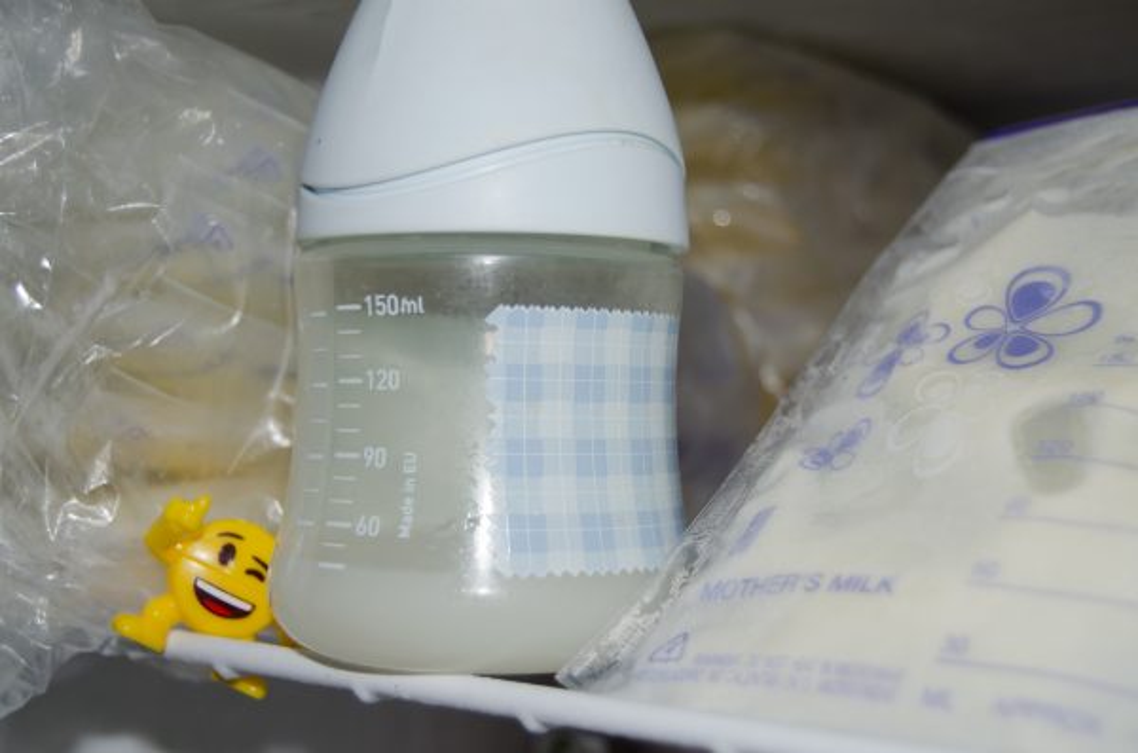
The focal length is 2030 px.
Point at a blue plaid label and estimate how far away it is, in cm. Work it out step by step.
Pixel: (583, 440)
Edge pixels: (579, 310), (585, 573)
Size in pixels = √((585 − 579)² + (573 − 310)²) = 263 px
True size ≈ 4.0 cm
Depth = focal length × true size / size in pixels = 2030 × 4.0 / 263 = 30.9 cm
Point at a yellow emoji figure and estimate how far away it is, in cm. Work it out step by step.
Pixel: (205, 581)
Edge pixels: (200, 497), (215, 676)
Size in pixels = √((215 − 200)² + (676 − 497)²) = 180 px
True size ≈ 2.9 cm
Depth = focal length × true size / size in pixels = 2030 × 2.9 / 180 = 32.7 cm
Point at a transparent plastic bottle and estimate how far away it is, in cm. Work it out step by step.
Pixel: (437, 450)
Edge pixels: (399, 666), (471, 238)
Size in pixels = √((471 − 399)² + (666 − 238)²) = 434 px
True size ≈ 6.6 cm
Depth = focal length × true size / size in pixels = 2030 × 6.6 / 434 = 30.9 cm
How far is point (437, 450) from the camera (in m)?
0.306
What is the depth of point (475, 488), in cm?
30.5
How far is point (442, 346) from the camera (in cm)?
30.7
